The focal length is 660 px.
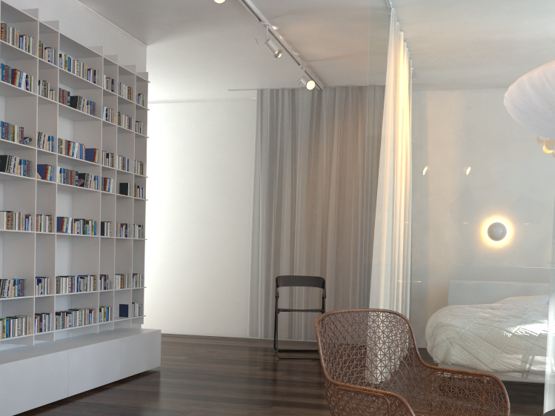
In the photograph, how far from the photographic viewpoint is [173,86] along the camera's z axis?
24.4 ft

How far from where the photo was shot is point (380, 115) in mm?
3957

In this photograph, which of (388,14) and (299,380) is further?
(299,380)

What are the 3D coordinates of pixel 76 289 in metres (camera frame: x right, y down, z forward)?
(-1.38, 0.56, 4.57)

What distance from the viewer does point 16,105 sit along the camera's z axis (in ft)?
13.9

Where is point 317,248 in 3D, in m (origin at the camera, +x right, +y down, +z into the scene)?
(0.43, 0.44, 7.06)

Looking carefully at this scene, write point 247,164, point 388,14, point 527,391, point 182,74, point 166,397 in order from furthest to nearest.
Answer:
point 247,164 > point 182,74 > point 166,397 > point 388,14 > point 527,391

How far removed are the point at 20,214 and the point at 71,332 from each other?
1.19 metres

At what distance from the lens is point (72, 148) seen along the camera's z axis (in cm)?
458

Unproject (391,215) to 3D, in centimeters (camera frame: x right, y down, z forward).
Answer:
(68, 5, 389)

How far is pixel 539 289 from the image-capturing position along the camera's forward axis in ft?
11.8

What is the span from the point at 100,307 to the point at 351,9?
2882 mm

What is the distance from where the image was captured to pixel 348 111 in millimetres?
7028

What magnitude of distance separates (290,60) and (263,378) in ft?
9.76

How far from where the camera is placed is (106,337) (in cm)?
488

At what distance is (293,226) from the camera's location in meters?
7.13

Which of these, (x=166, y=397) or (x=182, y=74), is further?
(x=182, y=74)

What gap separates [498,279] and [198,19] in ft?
10.2

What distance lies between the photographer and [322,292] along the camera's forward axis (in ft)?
21.0

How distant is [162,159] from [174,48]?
217cm

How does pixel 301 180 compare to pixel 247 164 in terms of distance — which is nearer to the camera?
pixel 301 180

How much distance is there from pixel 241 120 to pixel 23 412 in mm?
4613

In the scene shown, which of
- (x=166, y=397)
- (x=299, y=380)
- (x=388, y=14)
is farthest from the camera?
(x=299, y=380)
